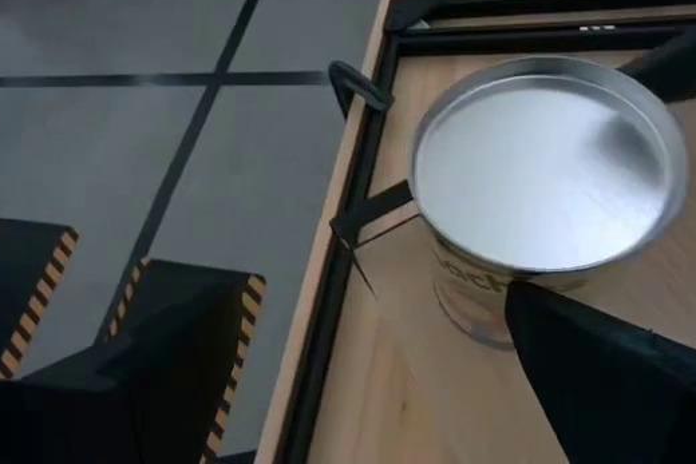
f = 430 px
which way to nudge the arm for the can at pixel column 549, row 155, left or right Right.
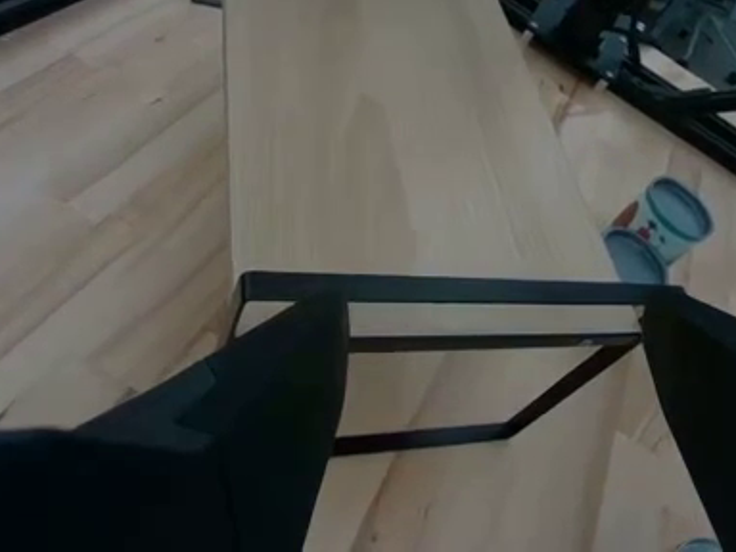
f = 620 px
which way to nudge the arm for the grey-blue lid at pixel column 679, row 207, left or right Right.
